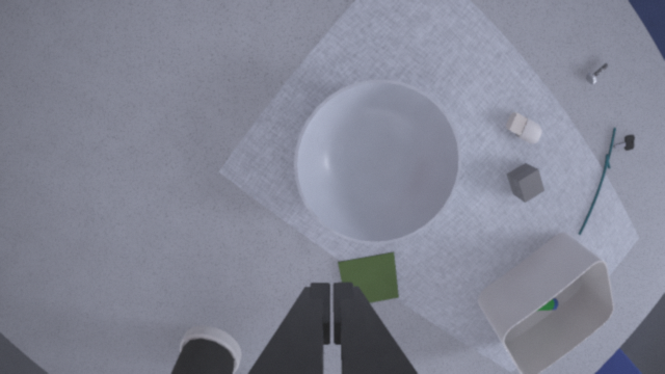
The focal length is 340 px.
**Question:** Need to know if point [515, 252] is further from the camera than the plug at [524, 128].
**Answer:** yes

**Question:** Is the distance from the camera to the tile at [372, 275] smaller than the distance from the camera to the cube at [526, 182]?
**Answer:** no

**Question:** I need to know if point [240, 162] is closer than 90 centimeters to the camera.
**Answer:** yes

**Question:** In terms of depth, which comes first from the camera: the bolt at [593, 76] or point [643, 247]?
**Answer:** It looks like the bolt at [593, 76] is nearer.

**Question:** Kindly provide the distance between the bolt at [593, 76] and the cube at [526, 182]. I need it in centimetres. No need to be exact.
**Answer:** roughly 17 centimeters

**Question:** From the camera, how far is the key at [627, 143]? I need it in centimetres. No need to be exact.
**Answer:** Close to 36 centimeters.

